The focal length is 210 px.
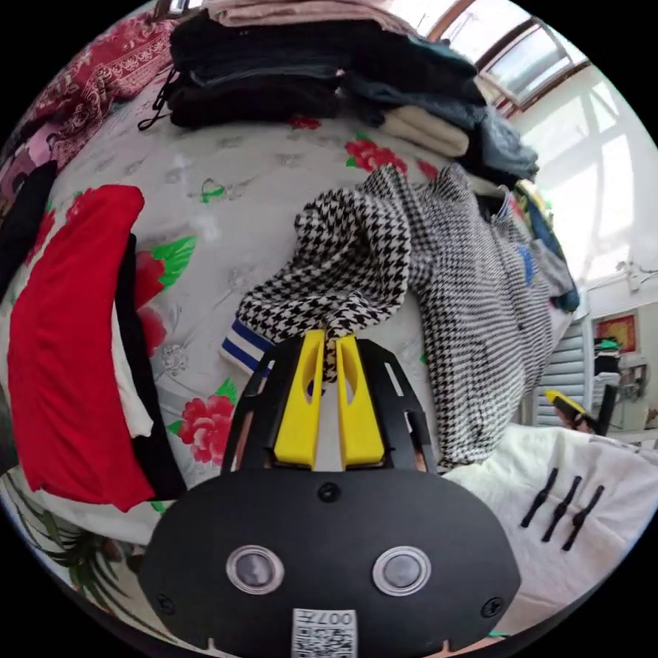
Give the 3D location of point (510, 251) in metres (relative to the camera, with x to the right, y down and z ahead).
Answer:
(0.488, -0.213, 0.410)

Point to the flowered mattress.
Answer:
[220,192]

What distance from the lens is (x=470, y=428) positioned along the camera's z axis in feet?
0.914

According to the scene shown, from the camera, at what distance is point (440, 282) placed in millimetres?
288

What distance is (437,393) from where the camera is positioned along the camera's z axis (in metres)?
0.290

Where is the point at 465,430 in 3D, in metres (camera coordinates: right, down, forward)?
(0.228, 0.169, 0.278)

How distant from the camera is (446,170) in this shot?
0.323m

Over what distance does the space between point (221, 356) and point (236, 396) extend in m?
0.045

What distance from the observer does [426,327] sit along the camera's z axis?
303mm

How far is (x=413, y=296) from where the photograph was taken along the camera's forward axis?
31.2 cm

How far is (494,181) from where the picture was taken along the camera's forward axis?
0.410m

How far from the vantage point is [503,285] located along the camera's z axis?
379 mm
